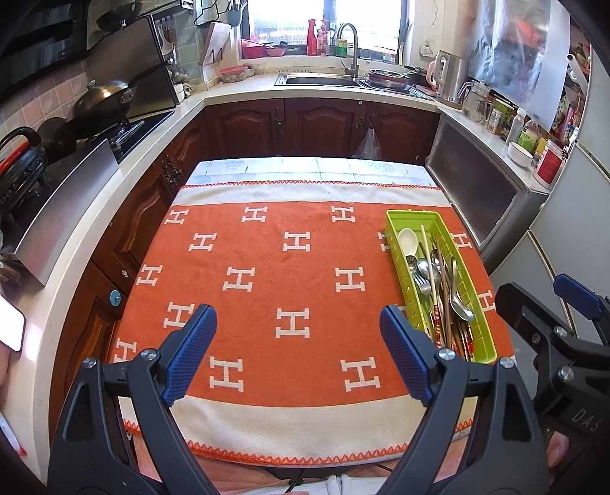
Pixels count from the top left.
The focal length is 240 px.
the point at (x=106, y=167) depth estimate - 0.387 metres
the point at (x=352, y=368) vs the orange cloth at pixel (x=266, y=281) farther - the orange cloth at pixel (x=266, y=281)
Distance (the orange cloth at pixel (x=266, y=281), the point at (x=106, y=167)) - 0.459 metres
